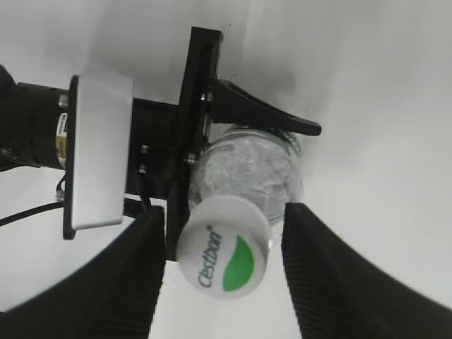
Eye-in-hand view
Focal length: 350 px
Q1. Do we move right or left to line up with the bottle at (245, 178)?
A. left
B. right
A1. B

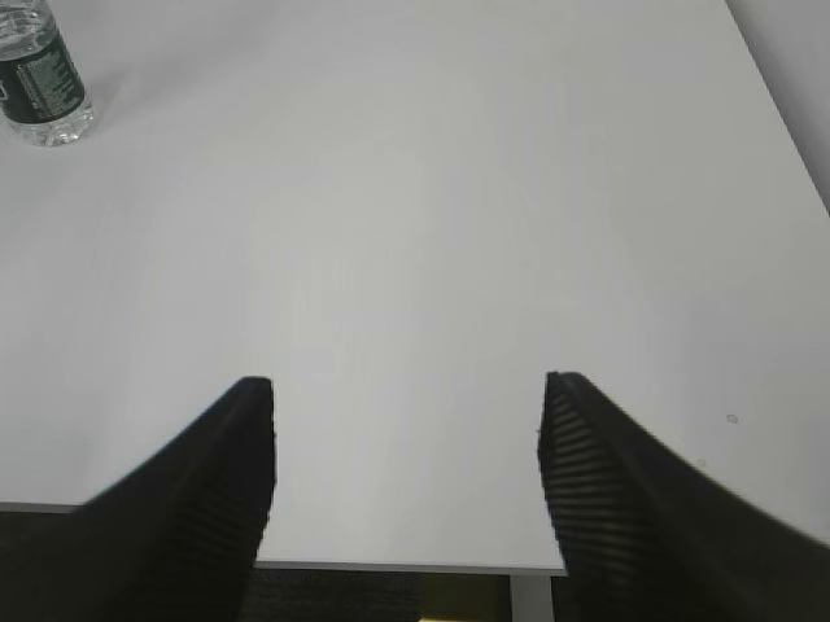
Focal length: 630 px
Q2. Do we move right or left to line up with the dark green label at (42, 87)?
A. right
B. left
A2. B

